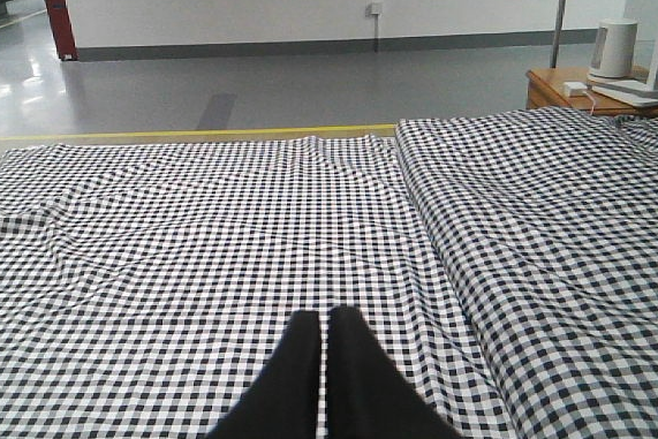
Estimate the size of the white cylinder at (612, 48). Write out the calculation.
Actual span ≈ 18.8 cm
Edge pixels: (609, 77), (617, 18)
Span in the image = √((617 - 609)² + (77 - 18)²) = 60 px
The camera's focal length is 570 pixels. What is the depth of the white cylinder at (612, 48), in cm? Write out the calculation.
Depth = focal length · actual span / span in the image = 570 · 18.8 / 60 = 178.6 cm
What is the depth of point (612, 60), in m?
1.895
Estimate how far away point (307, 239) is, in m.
1.056
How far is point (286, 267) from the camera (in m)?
0.972
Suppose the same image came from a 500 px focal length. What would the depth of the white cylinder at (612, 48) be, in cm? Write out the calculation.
Depth = focal length · actual span / span in the image = 500 · 18.8 / 60 = 156.7 cm
